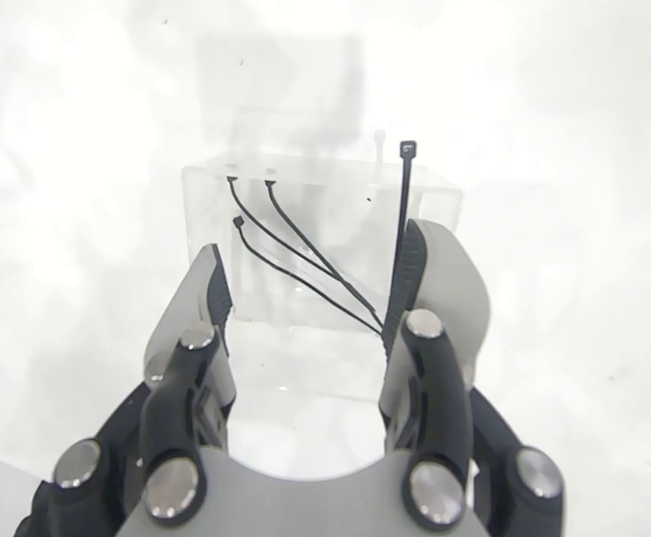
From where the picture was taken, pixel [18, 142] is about 5.9 inches away.
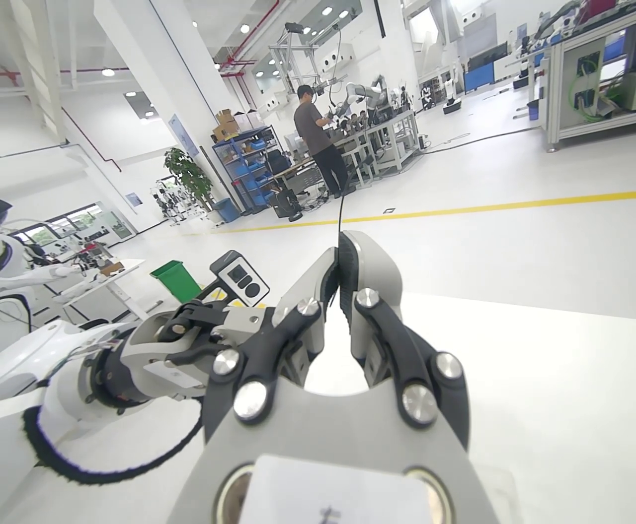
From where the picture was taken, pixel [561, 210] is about 58.7 inches away.
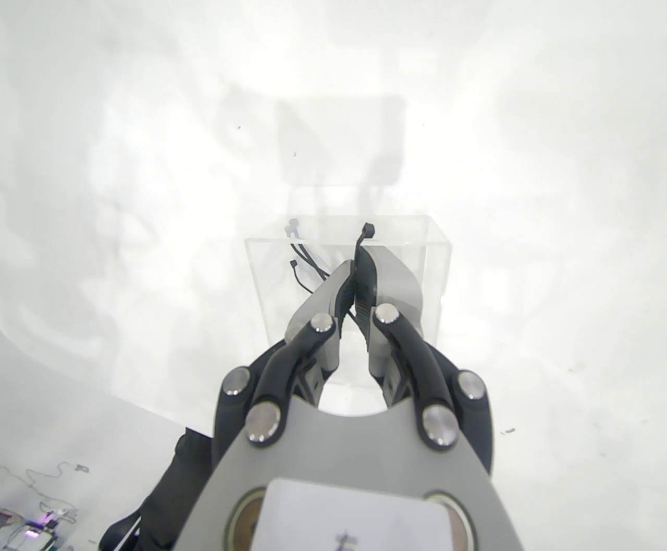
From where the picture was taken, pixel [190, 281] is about 6.8 inches away.
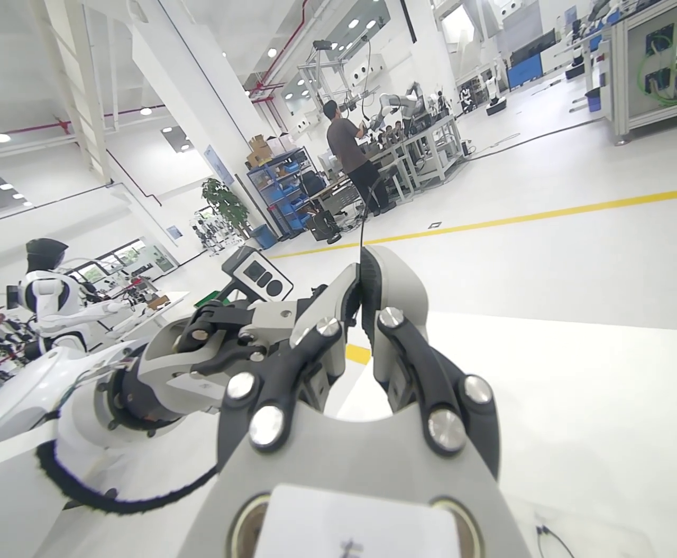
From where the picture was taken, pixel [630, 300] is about 39.4 inches away.
